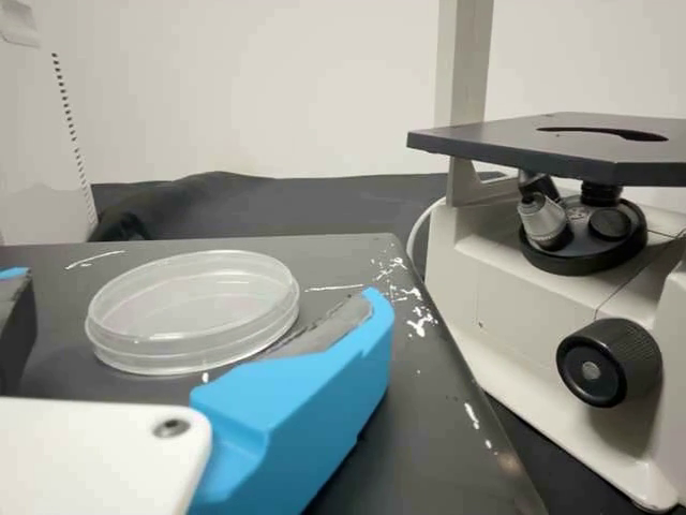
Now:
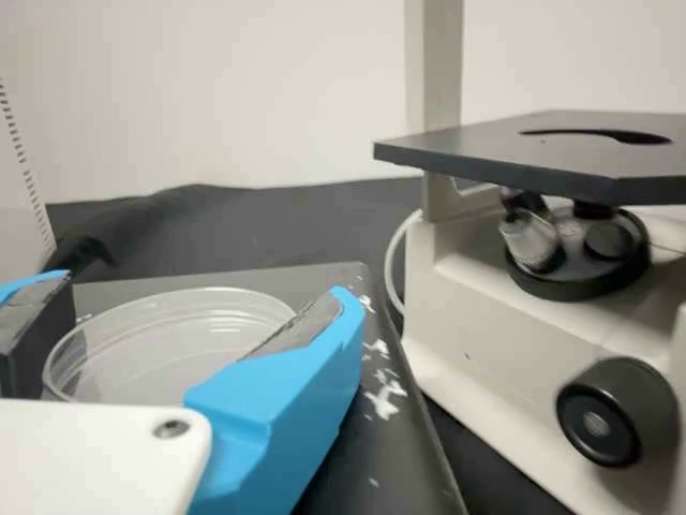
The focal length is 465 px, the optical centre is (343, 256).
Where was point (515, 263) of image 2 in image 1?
[527, 241]
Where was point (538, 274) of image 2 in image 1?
[548, 251]
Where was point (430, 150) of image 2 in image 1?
[458, 139]
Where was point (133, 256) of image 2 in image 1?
[168, 234]
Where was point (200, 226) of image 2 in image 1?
[228, 210]
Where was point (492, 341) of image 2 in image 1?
[504, 310]
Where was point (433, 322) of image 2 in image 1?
[451, 295]
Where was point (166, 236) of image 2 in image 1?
[197, 217]
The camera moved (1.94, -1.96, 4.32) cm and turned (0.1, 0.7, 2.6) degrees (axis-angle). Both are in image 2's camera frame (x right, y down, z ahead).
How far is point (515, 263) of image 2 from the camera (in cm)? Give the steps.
Same point in image 1: (527, 241)
Lens distortion: small
With the camera's turn undone = (527, 241) rotated by (-0.1, -0.7, -2.6) degrees = (520, 234)
Shift in y = 234 - 263 = -29 px
Pixels from centre = 234 - 256 = -22 px
Depth = (focal length * move down - pixels from centre * move ahead) / shift = (465 * (-1.96) - (-22) * 4.32) / (-29) = (-911.4 - (-95.04)) / (-29) = -816.36 / (-29) = 28.2 cm
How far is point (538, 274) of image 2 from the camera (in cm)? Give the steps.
Same point in image 1: (548, 251)
Lens distortion: small
With the camera's turn undone = (548, 251) rotated by (-0.1, -0.7, -2.6) degrees = (541, 243)
Shift in y = 243 - 274 = -31 px
Pixels from centre = 243 - 256 = -13 px
Depth = (focal length * move down - pixels from centre * move ahead) / shift = (465 * (-1.96) - (-13) * 4.32) / (-31) = (-911.4 - (-56.16)) / (-31) = -855.24 / (-31) = 27.6 cm
